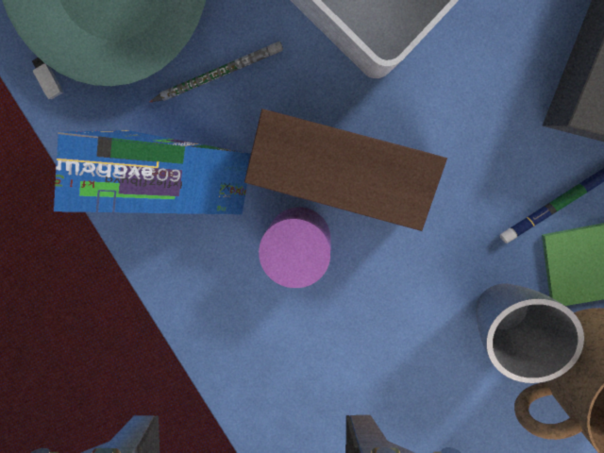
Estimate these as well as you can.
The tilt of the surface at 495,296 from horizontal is 80 degrees.
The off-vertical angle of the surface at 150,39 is 63 degrees.
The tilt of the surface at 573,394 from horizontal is 90 degrees.
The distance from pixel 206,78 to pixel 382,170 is 15 centimetres.
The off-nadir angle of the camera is 13 degrees.
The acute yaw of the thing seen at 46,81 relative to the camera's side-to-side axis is 65 degrees.
